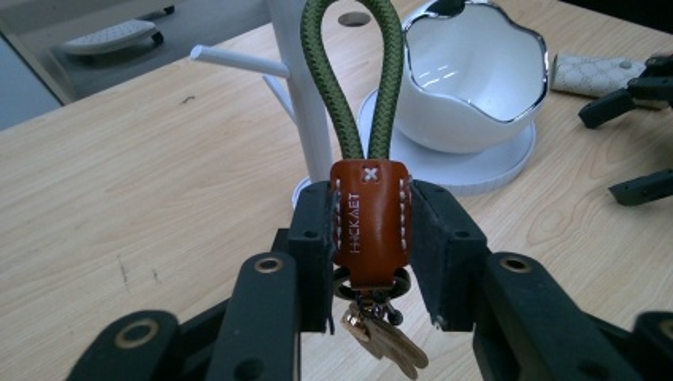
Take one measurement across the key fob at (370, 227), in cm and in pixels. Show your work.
Real size ≈ 3.4 cm
Edges: (370, 159), (370, 289)
Size in pixels = 289 − 159 = 130 px
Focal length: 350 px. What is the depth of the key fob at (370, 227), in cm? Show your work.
Depth = focal length × real size / size in pixels = 350 × 3.4 / 130 = 9.2 cm
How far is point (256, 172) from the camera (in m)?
0.329
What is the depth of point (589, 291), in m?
0.239
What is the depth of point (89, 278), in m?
0.269
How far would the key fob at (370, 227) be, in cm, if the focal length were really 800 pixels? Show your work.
Depth = focal length × real size / size in pixels = 800 × 3.4 / 130 = 20.9 cm
